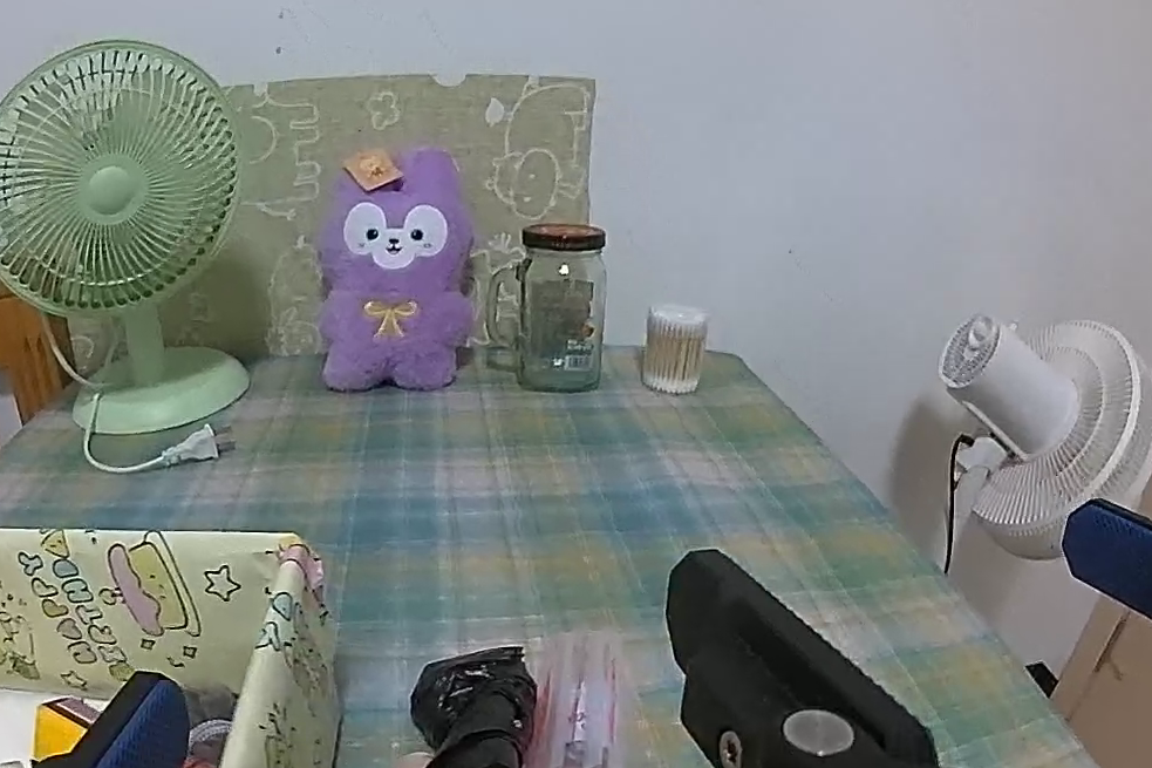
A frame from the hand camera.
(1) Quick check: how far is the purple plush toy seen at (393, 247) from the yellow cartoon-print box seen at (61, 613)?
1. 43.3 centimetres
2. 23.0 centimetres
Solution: 1
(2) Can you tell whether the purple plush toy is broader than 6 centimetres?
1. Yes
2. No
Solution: 1
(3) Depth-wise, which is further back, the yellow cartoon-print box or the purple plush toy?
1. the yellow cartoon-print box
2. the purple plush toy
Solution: 2
